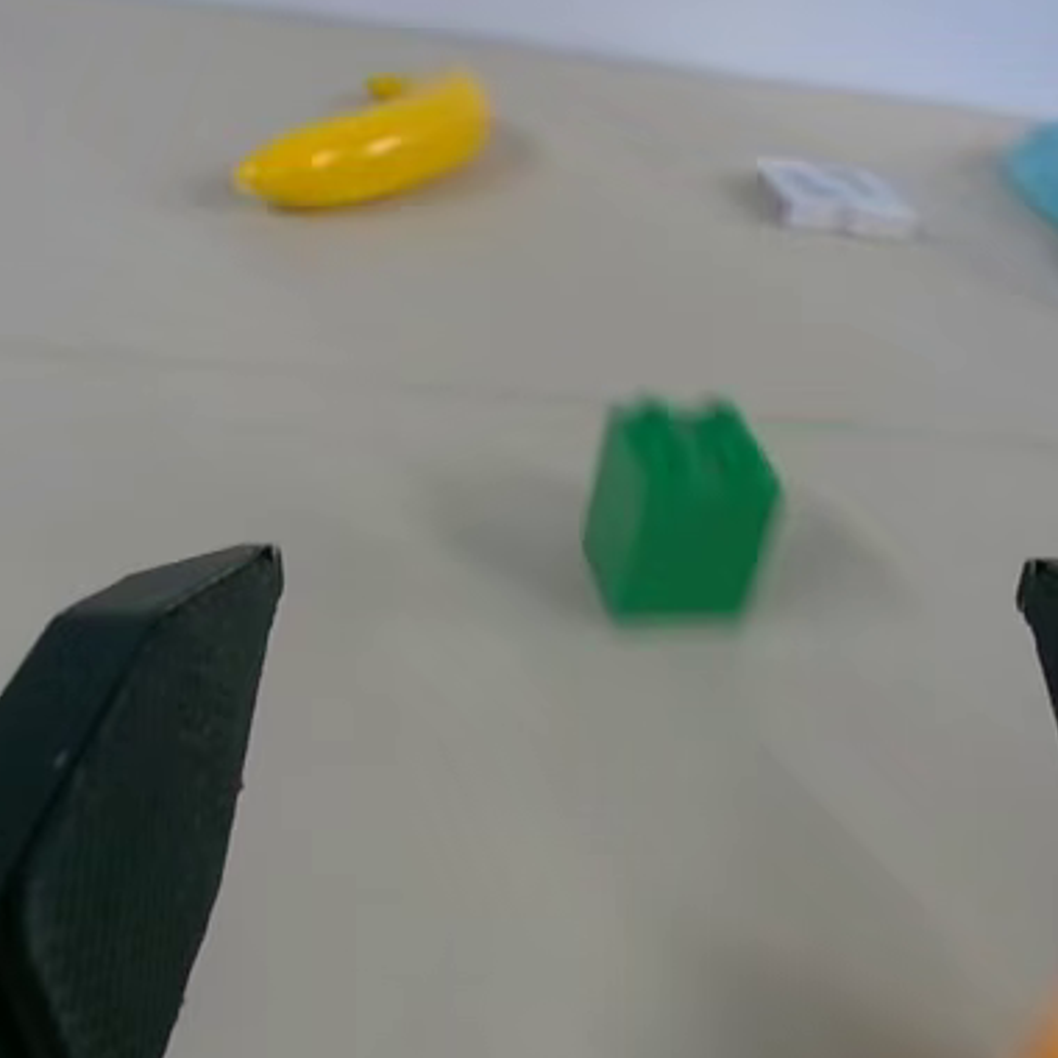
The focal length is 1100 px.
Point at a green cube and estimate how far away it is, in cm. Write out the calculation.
Position in the image: (680, 508)
Endpoints: (675, 617), (689, 408)
Span in pixels = √((689 − 675)² + (617 − 408)²) = 209 px
Real span ≈ 4.5 cm
Depth = focal length × real span / span in pixels = 1100 × 4.5 / 209 = 23.7 cm
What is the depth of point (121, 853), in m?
0.067
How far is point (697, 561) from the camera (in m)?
0.227
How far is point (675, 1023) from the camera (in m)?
0.155
